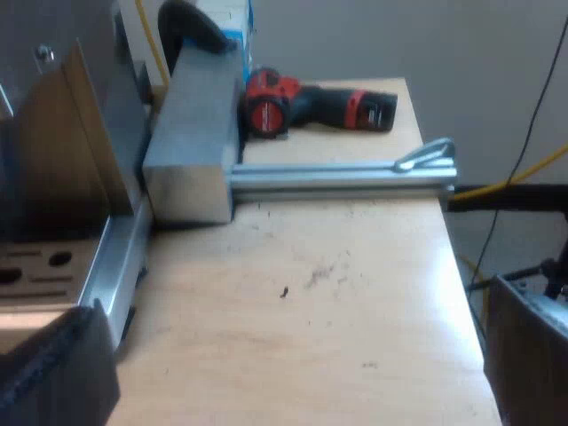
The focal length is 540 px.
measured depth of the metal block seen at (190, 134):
57.0 centimeters
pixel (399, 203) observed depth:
59.6 centimeters
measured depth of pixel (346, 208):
59.5 centimeters
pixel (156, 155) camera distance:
54.1 centimeters
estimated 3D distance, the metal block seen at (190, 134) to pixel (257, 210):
10.9 centimeters
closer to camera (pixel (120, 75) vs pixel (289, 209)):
Pixel (120, 75)
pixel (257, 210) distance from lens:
59.8 centimeters
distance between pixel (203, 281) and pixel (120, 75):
20.9 centimeters
